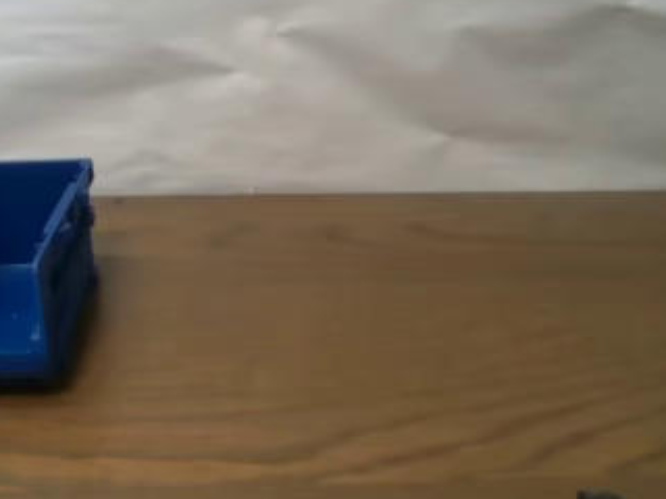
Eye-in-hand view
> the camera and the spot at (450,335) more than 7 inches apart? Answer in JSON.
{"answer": true}
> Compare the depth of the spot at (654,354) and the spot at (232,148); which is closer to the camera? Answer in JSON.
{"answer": "spot at (654,354)"}
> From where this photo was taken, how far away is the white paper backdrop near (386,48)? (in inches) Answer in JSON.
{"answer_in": 22}
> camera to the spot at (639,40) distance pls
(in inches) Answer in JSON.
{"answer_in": 23}
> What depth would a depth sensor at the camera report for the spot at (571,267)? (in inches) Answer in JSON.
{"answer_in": 21}
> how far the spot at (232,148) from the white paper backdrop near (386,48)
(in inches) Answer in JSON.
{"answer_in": 6}
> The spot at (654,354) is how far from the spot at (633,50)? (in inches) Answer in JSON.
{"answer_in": 11}
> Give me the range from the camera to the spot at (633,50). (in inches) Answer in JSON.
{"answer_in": 23}
